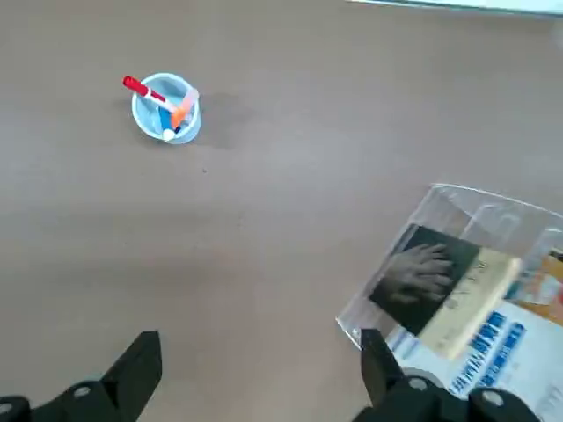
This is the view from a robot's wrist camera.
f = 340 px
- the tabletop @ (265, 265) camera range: 23.8 in.
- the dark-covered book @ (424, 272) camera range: 21.5 in.
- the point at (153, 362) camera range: 5.3 in.
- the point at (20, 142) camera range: 21.2 in.
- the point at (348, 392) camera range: 25.5 in.
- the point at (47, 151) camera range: 21.4 in.
